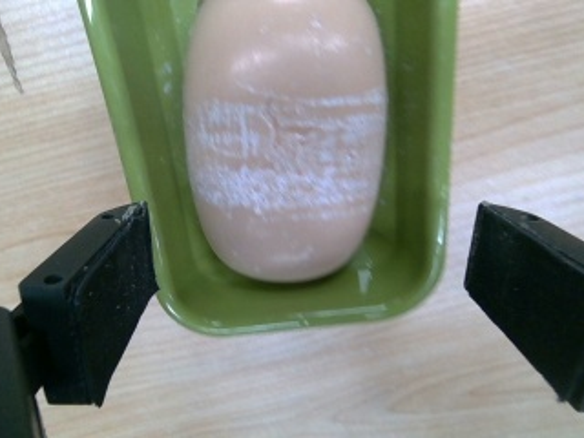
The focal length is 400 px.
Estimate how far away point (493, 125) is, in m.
0.141
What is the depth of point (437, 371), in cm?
18.4
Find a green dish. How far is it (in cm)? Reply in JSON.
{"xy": [219, 303], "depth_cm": 13.2}
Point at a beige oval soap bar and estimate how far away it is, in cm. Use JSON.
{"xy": [285, 77], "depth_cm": 9.9}
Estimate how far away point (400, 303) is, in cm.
12.7
